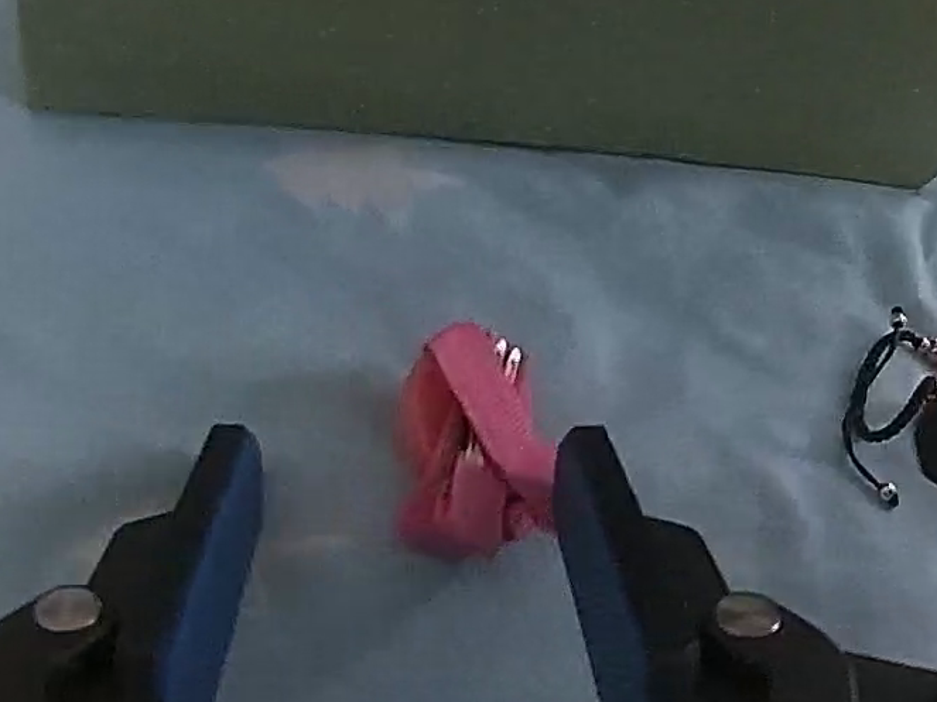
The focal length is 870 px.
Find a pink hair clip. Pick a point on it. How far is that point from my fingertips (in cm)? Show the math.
Where the fingertips would meet: pixel (405, 453), depth ≈ 13.1 cm
Pink hair clip: pixel (465, 456), depth ≈ 12.0 cm
Ahead = object depth − fingertip depth = 12.0 − 13.1 = -1.1 cm
Right of the fingertips ≈ 0.9 cm
Down from the fingertips ≈ -0.2 cm
Total distance = √(ahead² + right² + down²) = √((-1.1)² + 0.9² + (-0.2)²) = 1.4 cm
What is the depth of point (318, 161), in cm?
16.1
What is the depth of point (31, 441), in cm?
11.5
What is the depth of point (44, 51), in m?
0.140
